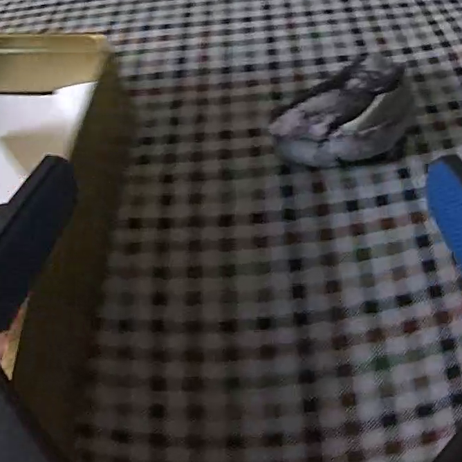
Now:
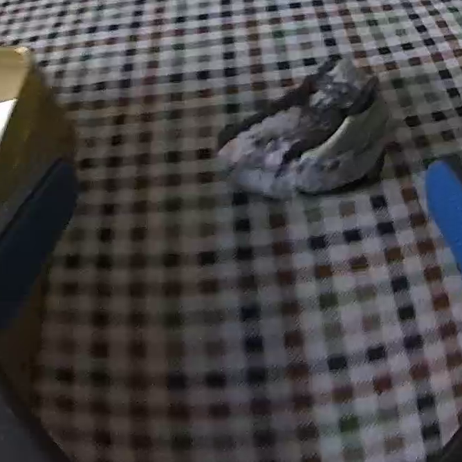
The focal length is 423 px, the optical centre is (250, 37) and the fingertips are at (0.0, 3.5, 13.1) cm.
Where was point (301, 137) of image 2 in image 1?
[341, 111]
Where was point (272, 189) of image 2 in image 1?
[314, 158]
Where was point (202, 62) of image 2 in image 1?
[249, 57]
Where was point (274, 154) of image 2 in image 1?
[318, 126]
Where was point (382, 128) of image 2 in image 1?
[406, 110]
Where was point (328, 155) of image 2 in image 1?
[364, 125]
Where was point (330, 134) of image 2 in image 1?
[365, 108]
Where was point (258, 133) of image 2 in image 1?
[305, 108]
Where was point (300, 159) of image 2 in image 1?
[340, 129]
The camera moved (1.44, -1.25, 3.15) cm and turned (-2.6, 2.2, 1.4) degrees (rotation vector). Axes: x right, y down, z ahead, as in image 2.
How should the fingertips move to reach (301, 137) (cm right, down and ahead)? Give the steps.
In image 1: (341, 111)
Lens distortion: small
Corrected for the turn = (341, 111) rotated by (2.6, -2.2, -1.4) degrees = (325, 89)
Parallax in y = 89 - 137 = -48 px
Pixels from centre = 89 - 37 = 52 px
Depth = (focal length * move down - pixels from centre * move ahead) / parallax = (423 * (-1.25) - 52 * 3.15) / (-48) = (-528.75 - 163.8) / (-48) = -692.55 / (-48) = 14.4 cm
Right of the camera = (x - centre x) * depth / focal length = (301 - 250) * 14.4 / 423 = 1.7 cm
Down from the camera = (y - centre y) * depth / focal length = (137 - 37) * 14.4 / 423 = 3.4 cm
Offset = (right, down, depth) - fingertips = (1.7, 3.4, 14.4) - (0.0, 3.5, 13.1) = (1.7, -0.1, 1.3) cm
Is that point where the fingertips would close? maybe
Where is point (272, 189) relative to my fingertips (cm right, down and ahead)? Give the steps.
In image 1: (314, 158)
Lens distortion: small
Corrected for the turn = (314, 158) rotated by (2.6, -2.2, -1.4) degrees = (299, 136)
Parallax in y = 136 - 189 = -53 px
Pixels from centre = 136 - 37 = 99 px
Depth = (focal length * move down - pixels from centre * move ahead) / parallax = (423 * (-1.25) - 99 * 3.15) / (-53) = (-528.75 - 311.85) / (-53) = -840.6 / (-53) = 15.9 cm
Right of the camera ≈ 0.9 cm
Down from the camera ≈ 5.9 cm
Offset = (right, down, depth) - fingertips = (0.9, 5.9, 15.9) - (0.0, 3.5, 13.1) = (0.9, 2.4, 2.8) cm
Is that point where the fingertips would close? no
